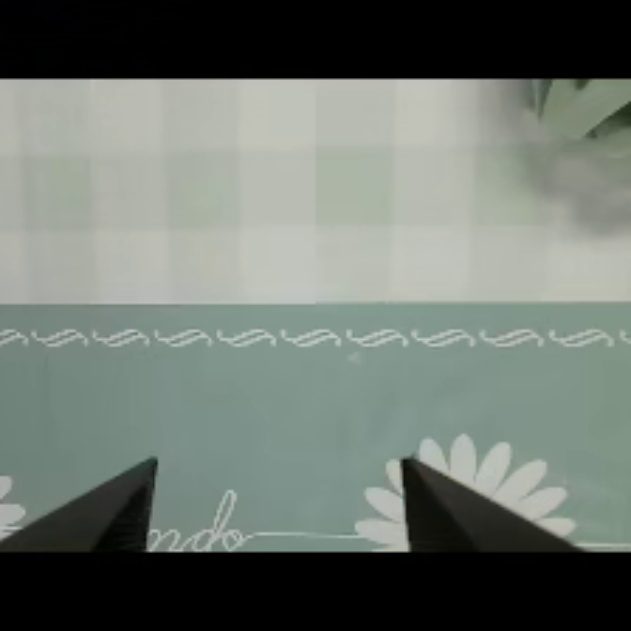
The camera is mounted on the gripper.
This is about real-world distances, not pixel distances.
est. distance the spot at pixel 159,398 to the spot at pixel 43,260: 10.1 cm
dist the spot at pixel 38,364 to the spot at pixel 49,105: 14.3 cm
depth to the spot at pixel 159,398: 37.1 cm
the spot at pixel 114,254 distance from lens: 35.8 cm
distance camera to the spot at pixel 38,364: 37.3 cm
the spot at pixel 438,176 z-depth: 33.8 cm
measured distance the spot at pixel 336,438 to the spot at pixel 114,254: 16.2 cm
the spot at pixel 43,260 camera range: 36.1 cm
